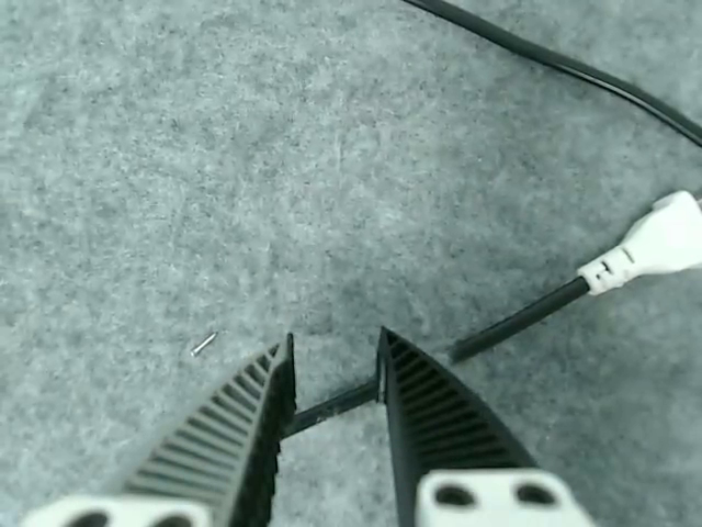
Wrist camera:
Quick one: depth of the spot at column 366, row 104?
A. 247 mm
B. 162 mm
B.

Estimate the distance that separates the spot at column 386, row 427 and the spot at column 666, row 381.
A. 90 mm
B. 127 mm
A.

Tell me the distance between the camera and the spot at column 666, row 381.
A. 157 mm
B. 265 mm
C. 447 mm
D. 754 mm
A.

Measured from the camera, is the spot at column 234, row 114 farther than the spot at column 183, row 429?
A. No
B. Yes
B.

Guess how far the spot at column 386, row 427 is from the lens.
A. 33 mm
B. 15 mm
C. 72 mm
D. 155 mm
D.

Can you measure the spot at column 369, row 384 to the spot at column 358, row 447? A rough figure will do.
20 mm

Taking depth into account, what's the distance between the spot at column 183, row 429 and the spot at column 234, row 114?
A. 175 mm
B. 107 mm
B.

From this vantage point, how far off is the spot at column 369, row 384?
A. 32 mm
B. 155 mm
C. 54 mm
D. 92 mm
B.

